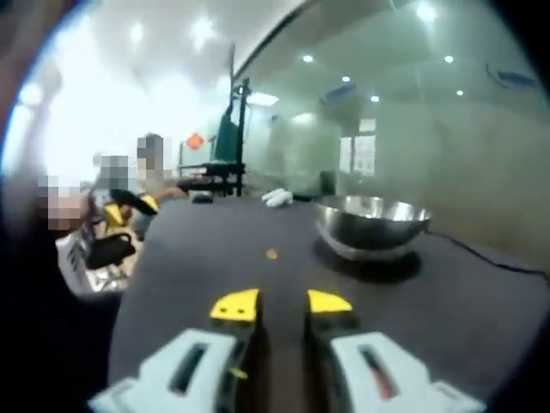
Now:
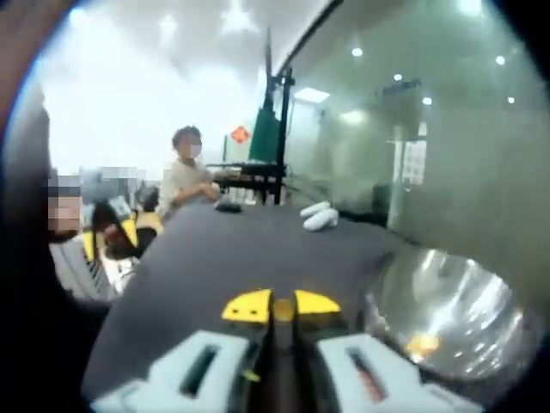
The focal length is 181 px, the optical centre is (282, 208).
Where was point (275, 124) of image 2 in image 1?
[234, 127]
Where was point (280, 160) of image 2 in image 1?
[239, 160]
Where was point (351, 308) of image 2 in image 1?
[310, 241]
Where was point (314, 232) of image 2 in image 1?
[276, 209]
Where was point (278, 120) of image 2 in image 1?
[236, 124]
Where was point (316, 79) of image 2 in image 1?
[268, 86]
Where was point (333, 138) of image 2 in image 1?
[284, 139]
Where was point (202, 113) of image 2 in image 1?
[159, 121]
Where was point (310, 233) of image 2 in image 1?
[274, 212]
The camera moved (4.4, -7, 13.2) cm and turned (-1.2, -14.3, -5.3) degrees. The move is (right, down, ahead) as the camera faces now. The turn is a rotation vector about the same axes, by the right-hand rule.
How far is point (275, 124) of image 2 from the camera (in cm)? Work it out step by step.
Match in image 1: (234, 127)
Lens distortion: too large to triangulate
Depth: about 85.5 cm
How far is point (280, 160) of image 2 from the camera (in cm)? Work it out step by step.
Match in image 1: (239, 160)
Lens distortion: small
Without the rotation = (239, 160) rotated by (1.2, 14.3, 5.3) degrees = (289, 155)
Parallax in x = 289 - 280 = 9 px, too small to triangulate
Depth: about 92.4 cm
